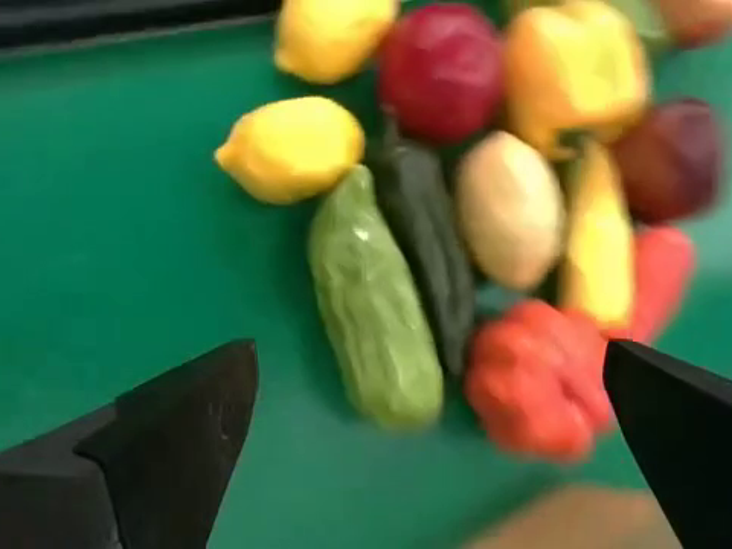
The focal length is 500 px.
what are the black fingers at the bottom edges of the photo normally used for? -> gripping and picking things up
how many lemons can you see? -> there are two lemons.
Check which of the dark red apple near column 438, row 69 and the spot at column 561, row 479 is farther from the camera. -> The spot at column 561, row 479
As seen in the photo, which lies farther from the camera: the spot at column 464, row 424 or the yellow lemon near column 288, row 148? -> The spot at column 464, row 424
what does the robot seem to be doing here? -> reaching to pick up produce
